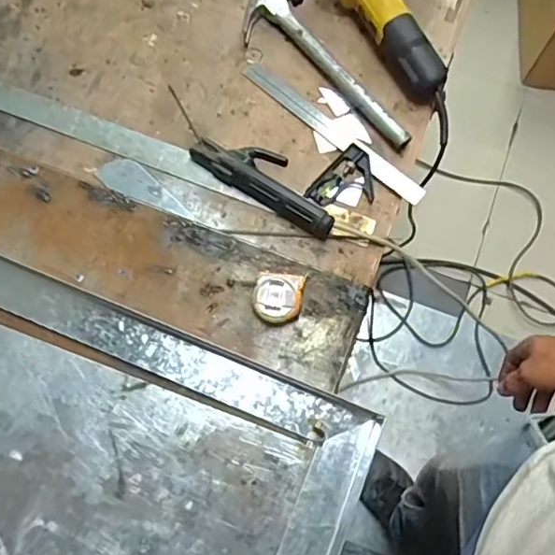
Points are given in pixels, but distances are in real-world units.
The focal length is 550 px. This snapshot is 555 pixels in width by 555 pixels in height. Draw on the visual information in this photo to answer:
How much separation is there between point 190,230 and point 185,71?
252 millimetres

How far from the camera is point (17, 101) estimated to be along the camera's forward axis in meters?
0.767

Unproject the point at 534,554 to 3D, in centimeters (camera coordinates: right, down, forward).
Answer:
(16.6, 17.8, 35.8)

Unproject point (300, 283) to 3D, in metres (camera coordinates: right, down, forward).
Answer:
(0.027, 0.007, 0.647)

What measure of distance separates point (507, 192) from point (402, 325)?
47.4 cm

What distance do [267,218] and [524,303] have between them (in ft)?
3.026

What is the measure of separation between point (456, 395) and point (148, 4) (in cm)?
104.3

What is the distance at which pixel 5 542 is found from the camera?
60.3cm

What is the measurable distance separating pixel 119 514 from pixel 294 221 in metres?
0.393

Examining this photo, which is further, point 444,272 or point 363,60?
point 444,272

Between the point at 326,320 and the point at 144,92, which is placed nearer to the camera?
the point at 326,320

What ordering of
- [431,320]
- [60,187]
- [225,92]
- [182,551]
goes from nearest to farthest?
1. [182,551]
2. [60,187]
3. [225,92]
4. [431,320]

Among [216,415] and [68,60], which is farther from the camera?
[68,60]

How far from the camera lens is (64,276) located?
2.226 ft

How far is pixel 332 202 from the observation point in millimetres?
711

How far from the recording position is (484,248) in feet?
4.630

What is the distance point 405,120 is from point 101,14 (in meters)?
0.466

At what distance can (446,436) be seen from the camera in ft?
4.260

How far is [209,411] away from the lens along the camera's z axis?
25.12 inches

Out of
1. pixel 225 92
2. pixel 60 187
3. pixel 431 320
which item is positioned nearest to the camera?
pixel 60 187

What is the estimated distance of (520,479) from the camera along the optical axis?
461 millimetres

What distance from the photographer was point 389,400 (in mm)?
1308

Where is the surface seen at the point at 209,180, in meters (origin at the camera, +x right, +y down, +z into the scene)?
(-0.089, -0.127, 0.726)
